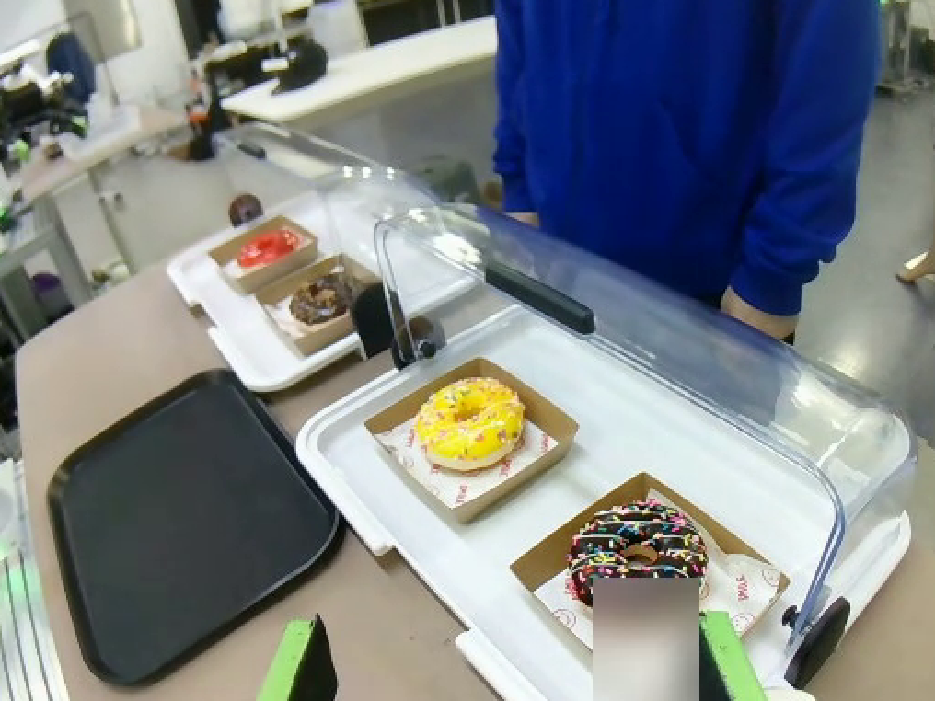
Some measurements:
Teleop here, how wide is the yellow donut so I can set the jaws? Tell me briefly. -> I'd estimate 88 mm.
How far from the black tray located at 188,516 is the yellow donut located at 470,424? Tell me briefly. -> About 282 mm.
how far away is the yellow donut from the camera in this shot
Tell me briefly. -> I'd say 544 mm.
